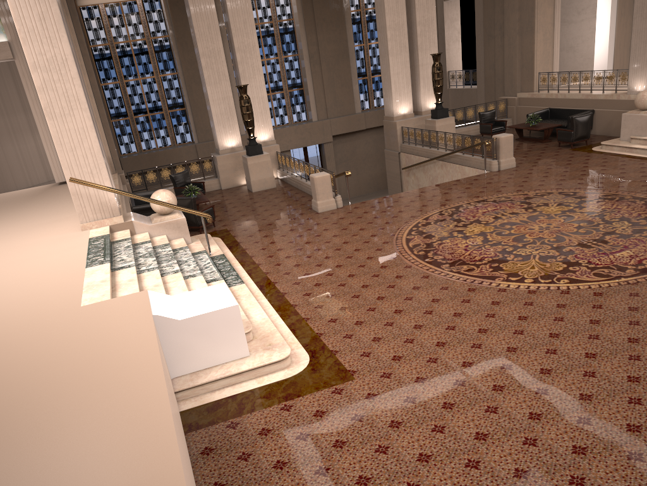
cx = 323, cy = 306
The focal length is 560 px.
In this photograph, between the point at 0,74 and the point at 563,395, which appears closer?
the point at 563,395

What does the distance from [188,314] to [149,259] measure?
2.95 metres

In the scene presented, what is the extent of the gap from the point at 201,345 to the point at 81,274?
2475mm

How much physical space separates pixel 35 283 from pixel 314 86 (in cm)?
1861

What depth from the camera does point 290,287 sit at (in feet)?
28.6

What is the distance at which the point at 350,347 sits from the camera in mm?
6677

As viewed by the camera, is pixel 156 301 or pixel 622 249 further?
pixel 622 249

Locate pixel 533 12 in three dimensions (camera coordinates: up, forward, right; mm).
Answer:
(9405, 17796, 6716)

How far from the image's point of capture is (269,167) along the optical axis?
15.6 m

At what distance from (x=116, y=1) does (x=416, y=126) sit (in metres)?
12.2

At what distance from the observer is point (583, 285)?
7.34 m

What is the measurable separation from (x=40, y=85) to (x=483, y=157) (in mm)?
10128

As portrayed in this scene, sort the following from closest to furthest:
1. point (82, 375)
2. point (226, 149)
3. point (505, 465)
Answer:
point (505, 465) → point (82, 375) → point (226, 149)

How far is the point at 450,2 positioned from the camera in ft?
72.9

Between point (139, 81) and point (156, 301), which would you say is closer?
point (156, 301)

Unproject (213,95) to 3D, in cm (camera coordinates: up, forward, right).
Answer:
(605, 1598, -315)

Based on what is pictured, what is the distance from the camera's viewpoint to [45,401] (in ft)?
15.0

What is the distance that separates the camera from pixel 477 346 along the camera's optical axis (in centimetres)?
629

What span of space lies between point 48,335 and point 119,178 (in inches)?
406

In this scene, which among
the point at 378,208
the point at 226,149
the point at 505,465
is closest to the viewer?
the point at 505,465

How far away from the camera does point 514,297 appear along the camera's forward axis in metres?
7.30

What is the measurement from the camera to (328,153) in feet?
80.0

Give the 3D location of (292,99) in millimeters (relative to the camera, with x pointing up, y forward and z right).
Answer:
(8909, 23956, -1346)
